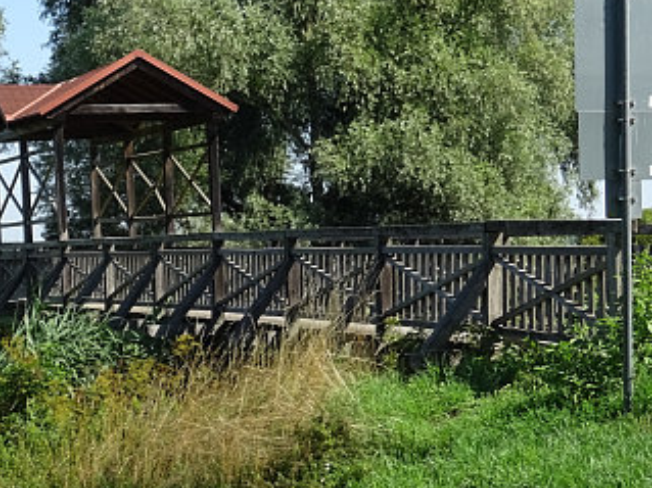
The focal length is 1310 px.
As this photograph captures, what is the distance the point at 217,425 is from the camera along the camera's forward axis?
32.9 feet

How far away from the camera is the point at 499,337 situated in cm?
1250

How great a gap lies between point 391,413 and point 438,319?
9.13ft

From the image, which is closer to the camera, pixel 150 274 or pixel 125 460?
pixel 125 460

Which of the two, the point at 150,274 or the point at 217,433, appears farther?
the point at 150,274

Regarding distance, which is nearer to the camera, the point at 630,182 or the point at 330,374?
the point at 630,182

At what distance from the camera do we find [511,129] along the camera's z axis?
1274 inches

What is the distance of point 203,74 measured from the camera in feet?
102

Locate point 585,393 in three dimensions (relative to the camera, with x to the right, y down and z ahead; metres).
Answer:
(1.93, 1.11, 9.75)

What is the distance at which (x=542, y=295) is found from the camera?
1185cm

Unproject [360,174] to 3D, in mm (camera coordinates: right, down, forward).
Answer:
(832, -1664, 31236)

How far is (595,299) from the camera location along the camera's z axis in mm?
11456

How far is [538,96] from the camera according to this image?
3494 cm

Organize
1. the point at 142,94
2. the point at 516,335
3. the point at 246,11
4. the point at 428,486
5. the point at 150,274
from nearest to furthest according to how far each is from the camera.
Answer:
the point at 428,486, the point at 516,335, the point at 150,274, the point at 142,94, the point at 246,11

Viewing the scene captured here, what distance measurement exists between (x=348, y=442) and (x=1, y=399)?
435 centimetres

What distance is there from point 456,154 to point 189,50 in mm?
6781

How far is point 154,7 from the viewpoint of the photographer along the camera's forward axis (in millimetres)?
31028

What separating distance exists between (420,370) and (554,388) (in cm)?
261

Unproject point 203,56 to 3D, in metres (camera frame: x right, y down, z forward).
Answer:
(-2.90, -4.45, 30.84)

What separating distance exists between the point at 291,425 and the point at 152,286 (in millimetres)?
10442

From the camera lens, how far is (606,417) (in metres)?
9.33

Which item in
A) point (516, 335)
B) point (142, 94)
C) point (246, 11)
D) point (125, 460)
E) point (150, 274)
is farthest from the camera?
point (246, 11)

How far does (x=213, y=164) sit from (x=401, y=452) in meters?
15.5
